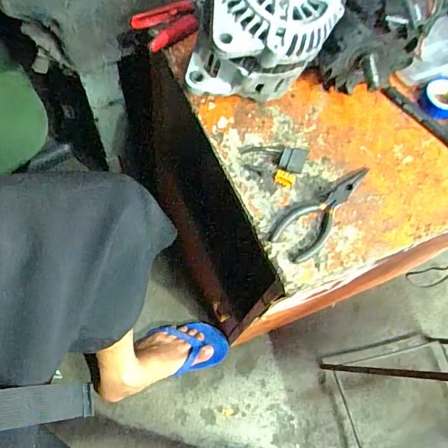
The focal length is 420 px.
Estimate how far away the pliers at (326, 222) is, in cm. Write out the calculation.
Edge pixels: (368, 169), (290, 261)
Real size across the view ≈ 13.7 cm
Apparent size = √((368 − 290)² + (261 − 169)²) = 121 px
Depth = focal length × real size / apparent size = 420 × 13.7 / 121 = 47.6 cm
